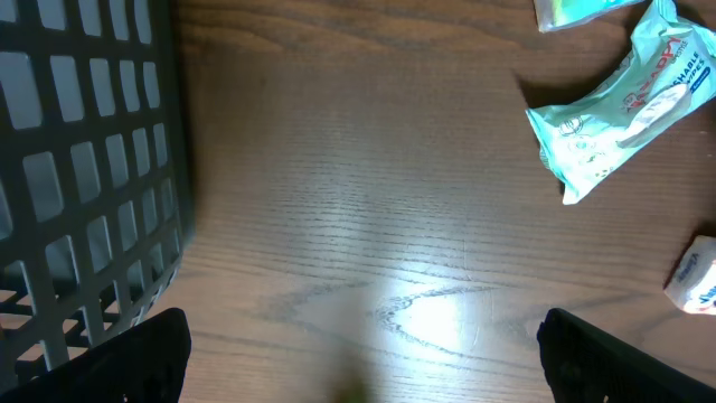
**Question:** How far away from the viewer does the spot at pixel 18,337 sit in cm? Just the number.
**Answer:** 12.8

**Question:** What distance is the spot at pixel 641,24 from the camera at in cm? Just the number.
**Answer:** 21.0

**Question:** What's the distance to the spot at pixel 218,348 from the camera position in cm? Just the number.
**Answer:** 34.1

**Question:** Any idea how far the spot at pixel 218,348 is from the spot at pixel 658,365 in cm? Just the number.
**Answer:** 35.1

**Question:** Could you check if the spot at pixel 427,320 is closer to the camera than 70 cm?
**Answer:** Yes.

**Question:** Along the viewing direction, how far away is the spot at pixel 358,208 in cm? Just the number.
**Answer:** 28.4

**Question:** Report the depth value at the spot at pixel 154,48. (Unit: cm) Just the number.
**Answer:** 21.7

